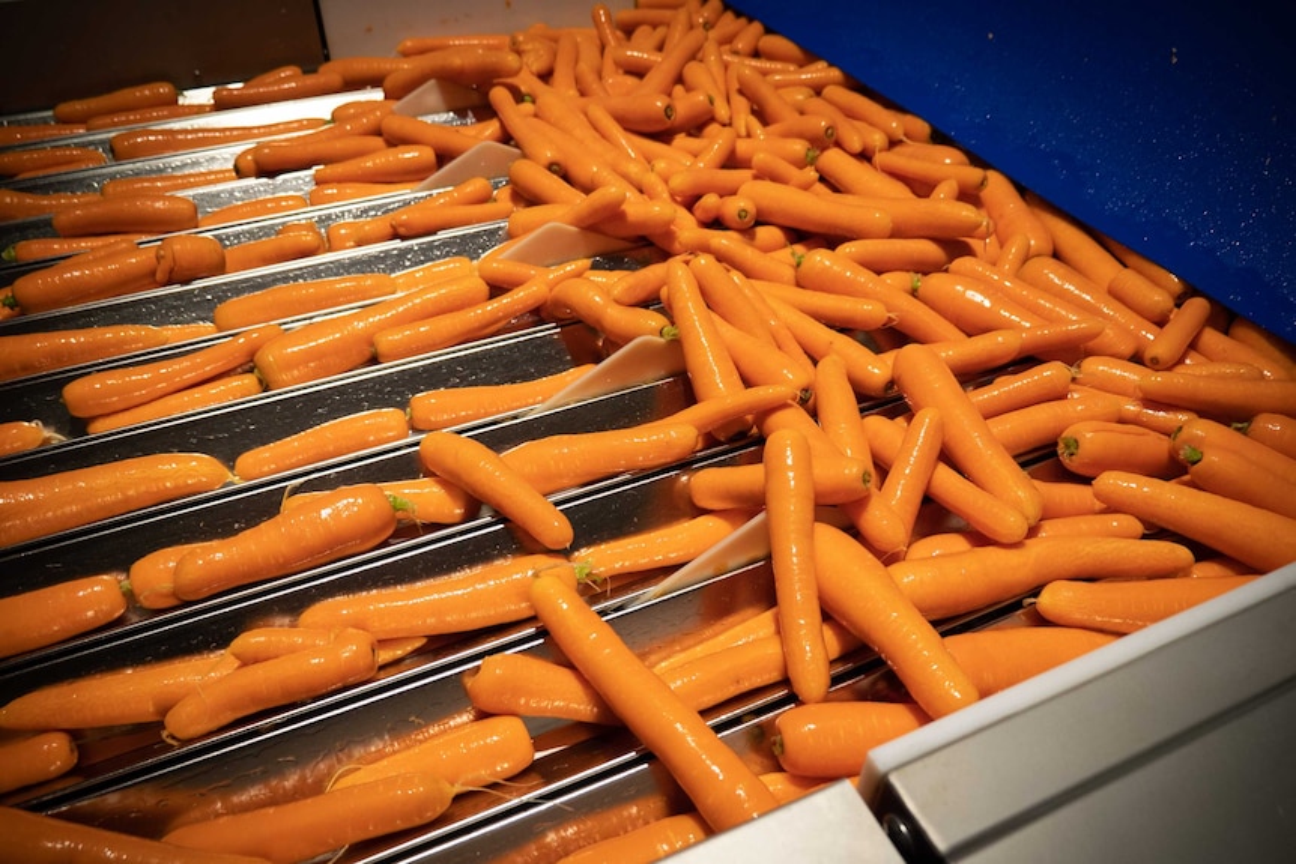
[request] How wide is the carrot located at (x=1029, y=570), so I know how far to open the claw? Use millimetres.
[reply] 26 millimetres
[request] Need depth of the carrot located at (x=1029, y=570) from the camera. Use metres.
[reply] 0.526 metres
